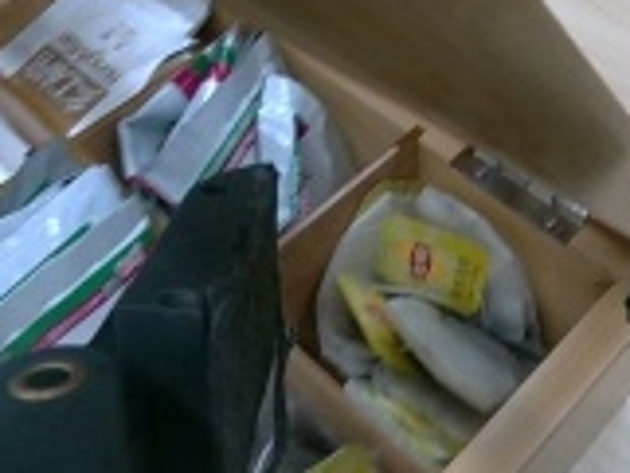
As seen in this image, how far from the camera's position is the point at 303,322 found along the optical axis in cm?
24.1

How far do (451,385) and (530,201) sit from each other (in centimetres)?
5.1

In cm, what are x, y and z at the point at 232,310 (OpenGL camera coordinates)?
(-0.7, -0.7, -7.8)

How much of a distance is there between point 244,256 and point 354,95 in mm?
168

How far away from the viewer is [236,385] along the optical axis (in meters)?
0.081

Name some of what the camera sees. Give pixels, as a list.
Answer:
- small metal hinge (518, 189)

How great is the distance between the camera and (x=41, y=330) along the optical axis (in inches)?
8.16

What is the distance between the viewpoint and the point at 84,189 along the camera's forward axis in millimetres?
218

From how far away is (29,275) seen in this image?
0.209 metres

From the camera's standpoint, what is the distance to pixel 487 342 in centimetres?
23.8

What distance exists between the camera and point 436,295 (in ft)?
0.790

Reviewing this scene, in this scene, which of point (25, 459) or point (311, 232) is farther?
point (311, 232)

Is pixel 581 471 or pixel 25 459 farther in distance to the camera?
pixel 581 471

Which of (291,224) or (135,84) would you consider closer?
(291,224)

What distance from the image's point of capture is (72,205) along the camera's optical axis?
21.7 cm

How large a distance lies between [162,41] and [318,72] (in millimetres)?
55

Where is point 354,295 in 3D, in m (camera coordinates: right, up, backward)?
(0.011, -0.016, -0.233)

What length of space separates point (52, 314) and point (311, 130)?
0.275 feet
